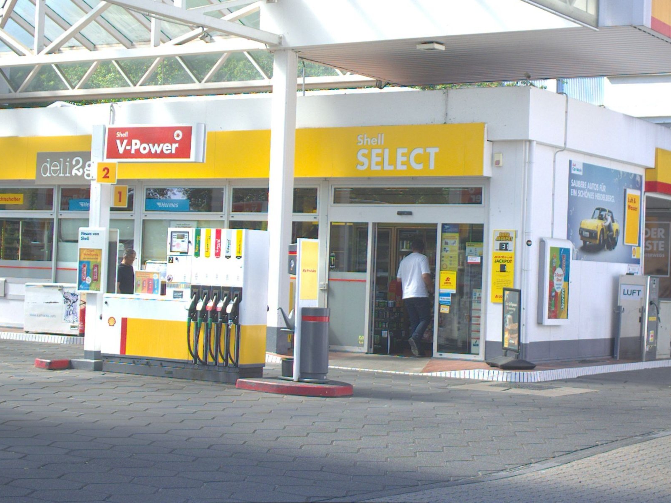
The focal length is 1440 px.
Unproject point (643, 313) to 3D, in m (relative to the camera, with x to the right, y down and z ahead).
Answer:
(5.40, 1.08, 25.23)

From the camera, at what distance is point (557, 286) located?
73.0 feet

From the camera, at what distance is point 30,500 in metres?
8.86

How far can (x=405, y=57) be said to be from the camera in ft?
77.4

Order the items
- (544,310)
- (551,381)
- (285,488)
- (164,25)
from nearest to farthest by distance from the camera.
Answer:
(285,488), (551,381), (544,310), (164,25)

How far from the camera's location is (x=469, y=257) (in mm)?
22463

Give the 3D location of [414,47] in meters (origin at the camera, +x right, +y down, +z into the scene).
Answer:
(1.24, -3.17, 22.42)

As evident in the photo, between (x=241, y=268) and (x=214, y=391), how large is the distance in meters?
1.95

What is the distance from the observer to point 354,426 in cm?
1397

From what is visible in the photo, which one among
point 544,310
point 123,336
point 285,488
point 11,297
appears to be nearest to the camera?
point 285,488

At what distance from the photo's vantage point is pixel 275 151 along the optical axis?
24042 mm

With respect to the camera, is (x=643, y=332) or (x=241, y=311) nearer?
(x=241, y=311)

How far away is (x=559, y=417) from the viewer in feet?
51.8

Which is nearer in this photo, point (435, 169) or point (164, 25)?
point (435, 169)

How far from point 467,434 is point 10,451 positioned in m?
4.74

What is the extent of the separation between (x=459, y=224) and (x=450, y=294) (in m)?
1.10

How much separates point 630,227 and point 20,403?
13.6 m

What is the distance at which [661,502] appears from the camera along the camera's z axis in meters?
10.0

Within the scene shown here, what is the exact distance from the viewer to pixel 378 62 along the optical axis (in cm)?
2434

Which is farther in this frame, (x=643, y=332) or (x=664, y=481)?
(x=643, y=332)

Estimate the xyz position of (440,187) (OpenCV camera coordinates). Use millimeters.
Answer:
(1657, -1002, 22639)

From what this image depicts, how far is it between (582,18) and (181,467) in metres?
10.6

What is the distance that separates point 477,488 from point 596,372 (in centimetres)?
1182
